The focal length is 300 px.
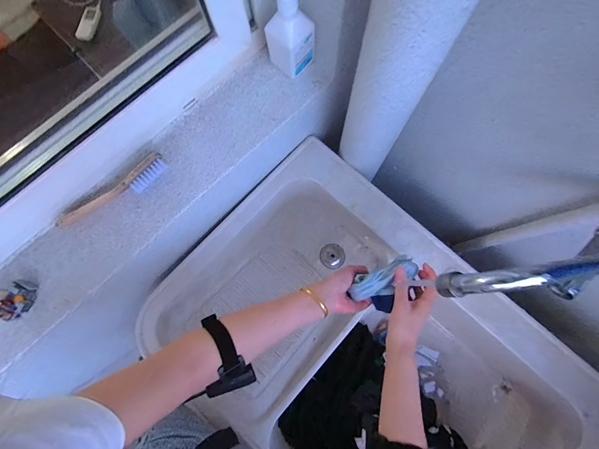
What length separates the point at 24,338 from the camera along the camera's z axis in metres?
0.479

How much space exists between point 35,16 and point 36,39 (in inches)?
3.16

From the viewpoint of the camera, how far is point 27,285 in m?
0.484

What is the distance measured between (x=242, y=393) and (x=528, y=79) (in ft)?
2.341

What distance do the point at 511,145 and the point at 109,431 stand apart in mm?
632

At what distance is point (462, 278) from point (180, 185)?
0.466 m

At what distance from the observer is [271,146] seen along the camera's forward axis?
59.9 centimetres

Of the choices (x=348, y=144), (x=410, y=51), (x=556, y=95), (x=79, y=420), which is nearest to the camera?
(x=79, y=420)

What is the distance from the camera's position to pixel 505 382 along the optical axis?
72.3 centimetres

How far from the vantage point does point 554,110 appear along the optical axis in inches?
15.67

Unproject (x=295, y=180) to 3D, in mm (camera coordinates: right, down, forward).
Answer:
(-10, -100, 671)

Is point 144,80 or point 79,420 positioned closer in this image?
point 79,420

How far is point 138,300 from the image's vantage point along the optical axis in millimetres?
619

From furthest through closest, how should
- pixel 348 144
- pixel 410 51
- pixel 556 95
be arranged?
1. pixel 348 144
2. pixel 556 95
3. pixel 410 51

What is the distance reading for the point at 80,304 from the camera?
503 millimetres

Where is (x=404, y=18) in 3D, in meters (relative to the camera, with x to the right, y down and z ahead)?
(0.109, -0.214, 0.305)

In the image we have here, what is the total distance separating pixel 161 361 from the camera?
33.9 centimetres

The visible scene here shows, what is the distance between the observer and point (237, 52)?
20.68 inches

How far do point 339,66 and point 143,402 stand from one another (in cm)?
57.4

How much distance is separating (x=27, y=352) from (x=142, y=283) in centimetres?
19.4

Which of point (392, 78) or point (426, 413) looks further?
point (426, 413)

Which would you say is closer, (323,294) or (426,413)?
(323,294)

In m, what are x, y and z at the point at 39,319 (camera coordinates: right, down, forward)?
(-0.428, 0.157, 0.486)
